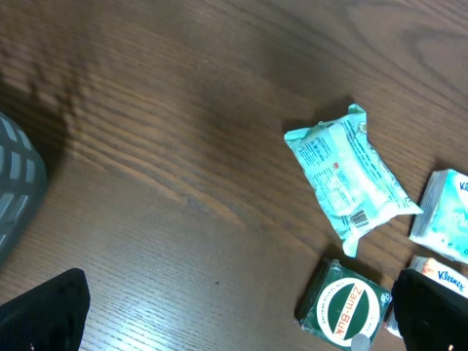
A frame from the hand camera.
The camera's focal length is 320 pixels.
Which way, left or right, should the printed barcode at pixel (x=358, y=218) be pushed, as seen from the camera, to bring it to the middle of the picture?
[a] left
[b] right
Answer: a
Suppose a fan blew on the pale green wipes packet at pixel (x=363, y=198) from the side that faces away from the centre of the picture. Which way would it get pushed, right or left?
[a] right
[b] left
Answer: b
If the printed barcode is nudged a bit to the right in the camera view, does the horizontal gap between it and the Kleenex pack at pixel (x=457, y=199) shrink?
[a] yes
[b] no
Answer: a
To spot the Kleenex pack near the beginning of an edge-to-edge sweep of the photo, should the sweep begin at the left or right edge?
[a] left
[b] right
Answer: b
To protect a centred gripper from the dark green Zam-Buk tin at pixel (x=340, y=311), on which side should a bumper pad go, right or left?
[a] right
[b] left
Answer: a
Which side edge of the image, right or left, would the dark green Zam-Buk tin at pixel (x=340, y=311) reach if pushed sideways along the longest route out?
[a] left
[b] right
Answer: a
